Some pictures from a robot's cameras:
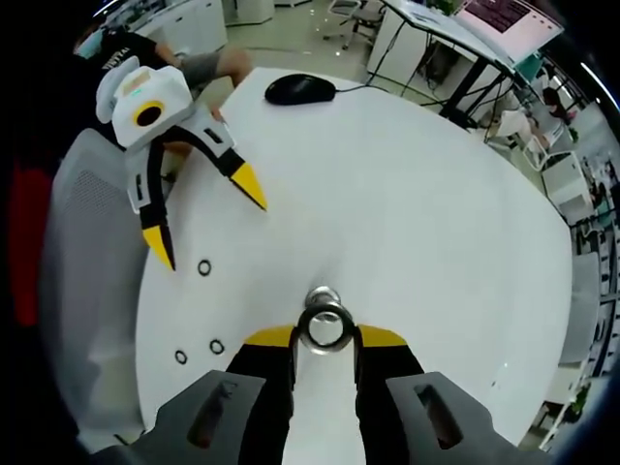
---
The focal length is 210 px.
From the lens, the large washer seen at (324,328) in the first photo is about twenty centimetres away.
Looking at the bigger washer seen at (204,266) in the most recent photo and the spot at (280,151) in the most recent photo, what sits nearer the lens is the bigger washer seen at (204,266) in the most recent photo.
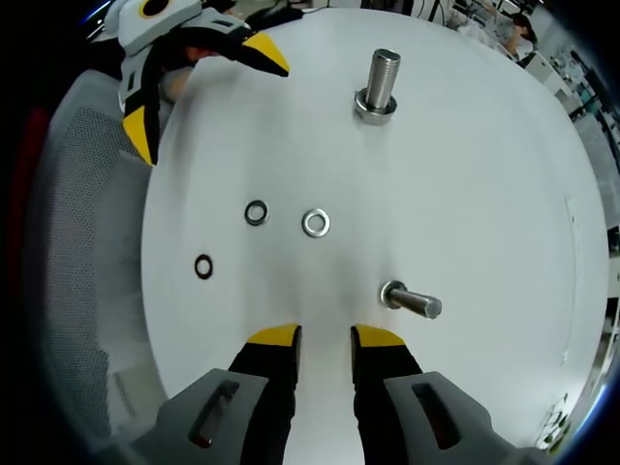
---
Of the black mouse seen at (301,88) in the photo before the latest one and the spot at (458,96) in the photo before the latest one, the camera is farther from the spot at (458,96) in the photo before the latest one.
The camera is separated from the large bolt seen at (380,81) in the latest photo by eleven centimetres.
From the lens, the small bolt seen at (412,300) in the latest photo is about nine centimetres away.
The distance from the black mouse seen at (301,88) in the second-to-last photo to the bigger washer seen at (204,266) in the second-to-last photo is twenty-eight centimetres.
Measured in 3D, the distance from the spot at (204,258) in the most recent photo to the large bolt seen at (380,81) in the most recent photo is eighteen centimetres.
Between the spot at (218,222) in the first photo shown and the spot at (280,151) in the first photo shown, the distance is twelve centimetres.
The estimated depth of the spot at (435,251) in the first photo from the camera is twenty-four centimetres.
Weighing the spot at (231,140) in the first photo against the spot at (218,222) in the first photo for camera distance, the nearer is the spot at (231,140) in the first photo.
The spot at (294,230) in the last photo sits fourteen centimetres from the camera.
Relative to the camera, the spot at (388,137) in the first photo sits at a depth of twenty-seven centimetres.
